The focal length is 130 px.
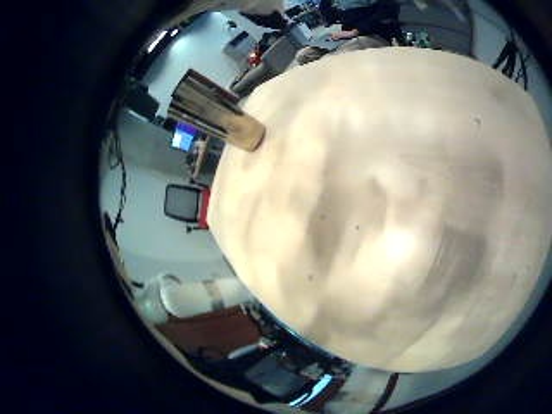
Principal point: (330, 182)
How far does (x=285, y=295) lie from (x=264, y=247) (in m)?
0.114

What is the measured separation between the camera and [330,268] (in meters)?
0.181

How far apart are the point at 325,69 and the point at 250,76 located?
9.783ft

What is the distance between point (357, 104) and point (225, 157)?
1.935 ft

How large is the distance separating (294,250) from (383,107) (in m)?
0.309

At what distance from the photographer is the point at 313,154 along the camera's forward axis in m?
0.248

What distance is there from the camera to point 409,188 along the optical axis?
0.162m

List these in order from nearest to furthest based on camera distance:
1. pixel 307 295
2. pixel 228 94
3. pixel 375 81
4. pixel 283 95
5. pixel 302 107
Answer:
pixel 307 295, pixel 375 81, pixel 302 107, pixel 283 95, pixel 228 94

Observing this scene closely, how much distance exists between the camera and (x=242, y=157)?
0.386 meters

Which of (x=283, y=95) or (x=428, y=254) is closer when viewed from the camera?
(x=428, y=254)

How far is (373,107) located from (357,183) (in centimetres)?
14.7

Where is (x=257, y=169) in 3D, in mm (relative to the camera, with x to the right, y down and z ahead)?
(-199, -34, 321)

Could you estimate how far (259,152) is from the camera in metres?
0.338

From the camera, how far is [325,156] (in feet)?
0.769

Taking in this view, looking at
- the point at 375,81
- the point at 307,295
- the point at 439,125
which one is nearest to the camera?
the point at 439,125

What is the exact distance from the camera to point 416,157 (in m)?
0.166

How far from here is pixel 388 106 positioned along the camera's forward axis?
0.202 m

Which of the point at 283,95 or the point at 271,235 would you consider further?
the point at 283,95

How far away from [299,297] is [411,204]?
0.832 ft

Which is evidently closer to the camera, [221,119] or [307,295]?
[307,295]

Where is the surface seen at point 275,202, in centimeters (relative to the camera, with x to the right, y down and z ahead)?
(-12.1, 4.4, 26.3)

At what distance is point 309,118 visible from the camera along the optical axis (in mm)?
280

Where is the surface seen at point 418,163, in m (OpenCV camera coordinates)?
(0.125, -0.028, 0.163)
